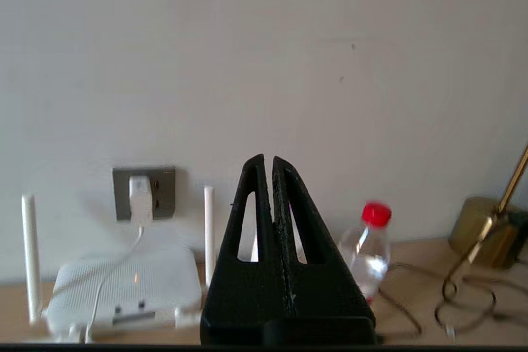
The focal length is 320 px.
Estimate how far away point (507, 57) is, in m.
0.56
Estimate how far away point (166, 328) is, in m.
0.45
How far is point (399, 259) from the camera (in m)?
0.63
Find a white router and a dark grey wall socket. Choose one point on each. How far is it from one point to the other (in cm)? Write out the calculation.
White router: pixel (150, 291), depth ≈ 48.0 cm
Dark grey wall socket: pixel (161, 175), depth ≈ 48.7 cm
Difference across the image ≈ 17.7 cm
Depth difference = 48.7 - 48.0 = 0.7 cm
Distance = √(difference across the image² + depth difference²) = √(17.7² + 0.7²) = 17.7 cm
